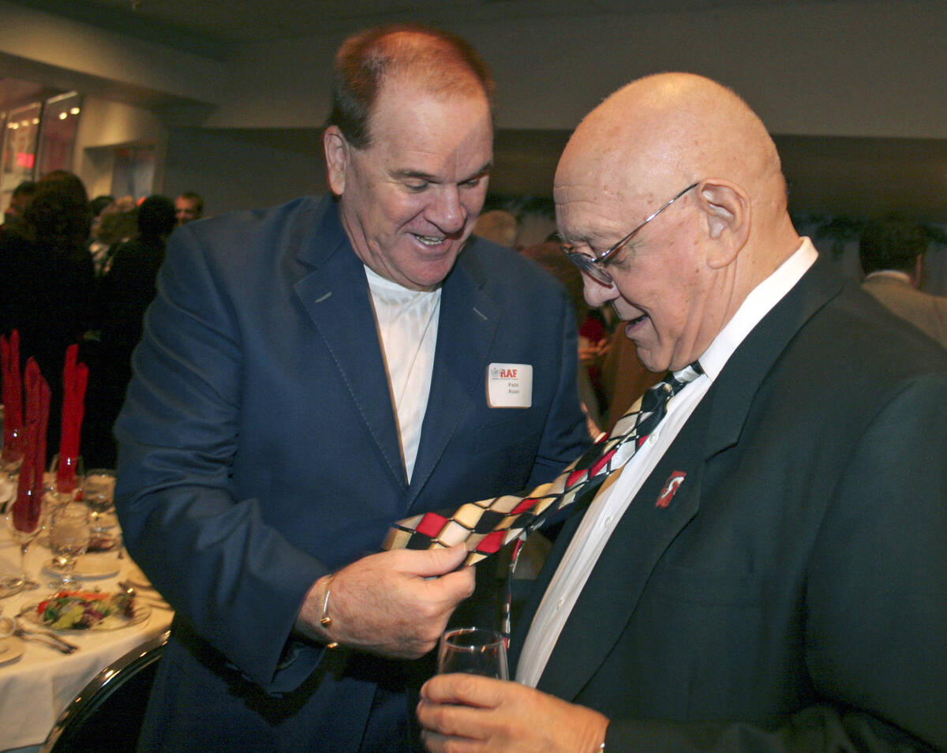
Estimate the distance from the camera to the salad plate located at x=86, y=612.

6.9 feet

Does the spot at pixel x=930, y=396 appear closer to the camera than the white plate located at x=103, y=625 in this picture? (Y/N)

Y

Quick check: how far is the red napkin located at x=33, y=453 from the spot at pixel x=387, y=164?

2.9 feet

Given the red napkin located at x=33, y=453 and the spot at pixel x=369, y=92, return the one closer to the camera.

The spot at pixel x=369, y=92

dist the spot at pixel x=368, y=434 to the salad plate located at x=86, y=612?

2.2 feet

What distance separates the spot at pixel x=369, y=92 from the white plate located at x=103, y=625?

3.2 feet

